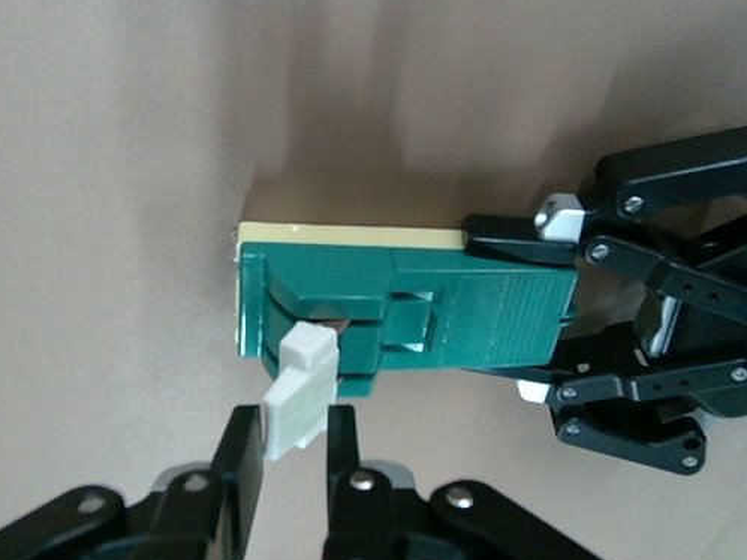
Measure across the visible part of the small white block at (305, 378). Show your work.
Real span: about 3.7 cm
Endpoints: (282, 457), (321, 325)
Span in the image = sqrt((321 - 282)^2 + (457 - 325)^2) = 138 px
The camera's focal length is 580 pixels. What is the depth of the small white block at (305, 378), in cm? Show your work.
Depth = focal length * real span / span in the image = 580 * 3.7 / 138 = 15.6 cm
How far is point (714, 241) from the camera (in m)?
0.198
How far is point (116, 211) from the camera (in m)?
0.203
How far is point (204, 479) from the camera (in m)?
0.118
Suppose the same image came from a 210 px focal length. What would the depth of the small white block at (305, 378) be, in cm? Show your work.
Depth = focal length * real span / span in the image = 210 * 3.7 / 138 = 5.6 cm
